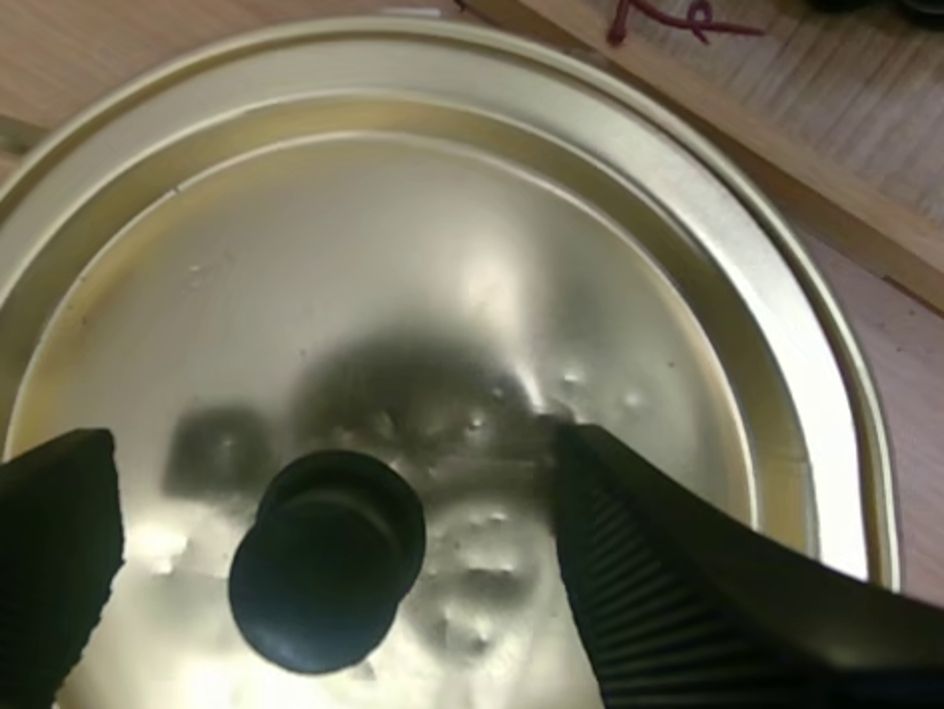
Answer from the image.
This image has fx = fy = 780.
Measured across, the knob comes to 2.3 centimetres.
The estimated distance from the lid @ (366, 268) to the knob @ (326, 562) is 5.0 centimetres.
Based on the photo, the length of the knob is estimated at 3.4 centimetres.
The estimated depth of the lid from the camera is 13.4 centimetres.
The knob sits 10.3 centimetres from the camera.
